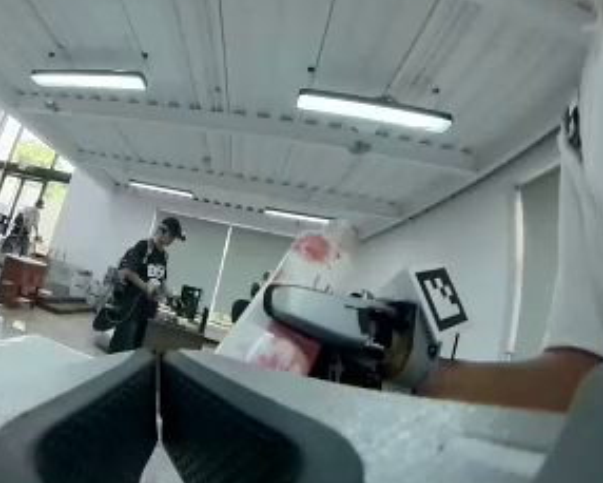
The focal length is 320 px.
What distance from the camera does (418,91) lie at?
2636 mm

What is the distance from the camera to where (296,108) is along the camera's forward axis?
117.73 inches

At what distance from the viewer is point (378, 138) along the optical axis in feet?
11.15

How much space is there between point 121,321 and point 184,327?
60.1 cm

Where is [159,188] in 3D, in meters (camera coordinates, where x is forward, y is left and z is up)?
(4.540, 2.145, 0.806)

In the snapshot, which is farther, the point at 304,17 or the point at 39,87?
the point at 39,87

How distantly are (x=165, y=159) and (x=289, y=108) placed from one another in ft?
7.97

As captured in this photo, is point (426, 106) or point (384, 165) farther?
point (384, 165)

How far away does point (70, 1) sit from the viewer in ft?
4.92

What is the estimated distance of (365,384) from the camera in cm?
27.1

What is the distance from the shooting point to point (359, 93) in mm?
2709

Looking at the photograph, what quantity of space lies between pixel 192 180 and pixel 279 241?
1689 mm

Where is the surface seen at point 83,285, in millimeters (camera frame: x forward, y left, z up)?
(4260, 3358, -832)

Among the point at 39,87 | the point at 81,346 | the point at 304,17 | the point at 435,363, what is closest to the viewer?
the point at 435,363

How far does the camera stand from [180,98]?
112.71 inches

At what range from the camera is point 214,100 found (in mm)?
2891

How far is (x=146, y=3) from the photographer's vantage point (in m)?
1.66

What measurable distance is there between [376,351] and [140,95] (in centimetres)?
344.4

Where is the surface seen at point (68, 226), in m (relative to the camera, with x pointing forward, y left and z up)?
(4.186, 3.676, 0.151)

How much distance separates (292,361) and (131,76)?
2.60 metres

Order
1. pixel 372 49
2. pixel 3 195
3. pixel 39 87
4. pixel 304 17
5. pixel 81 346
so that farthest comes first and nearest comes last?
1. pixel 3 195
2. pixel 81 346
3. pixel 39 87
4. pixel 372 49
5. pixel 304 17

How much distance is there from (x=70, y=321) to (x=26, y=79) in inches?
144.33

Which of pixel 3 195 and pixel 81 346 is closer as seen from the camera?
pixel 81 346
